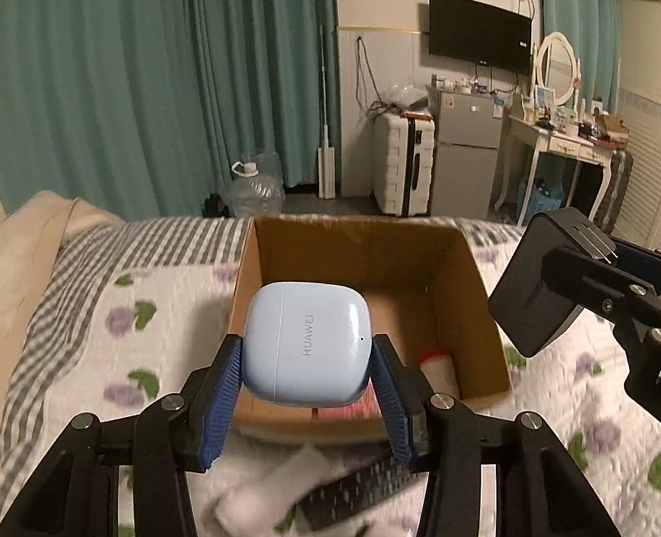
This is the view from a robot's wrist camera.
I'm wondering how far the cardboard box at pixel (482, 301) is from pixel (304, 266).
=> 18.9 cm
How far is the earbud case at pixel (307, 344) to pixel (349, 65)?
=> 202.7 cm
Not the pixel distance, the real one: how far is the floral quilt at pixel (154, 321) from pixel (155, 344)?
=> 3.2 cm
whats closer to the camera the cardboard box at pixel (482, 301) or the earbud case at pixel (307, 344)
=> The earbud case
